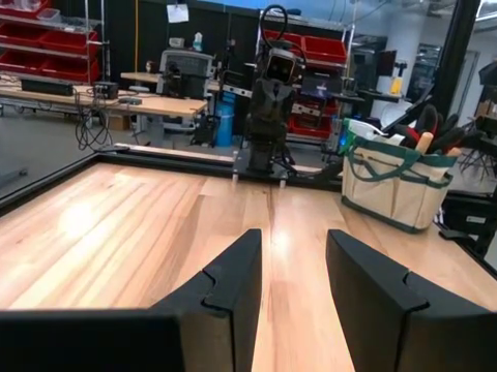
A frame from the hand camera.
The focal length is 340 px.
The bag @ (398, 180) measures 189 millimetres across.
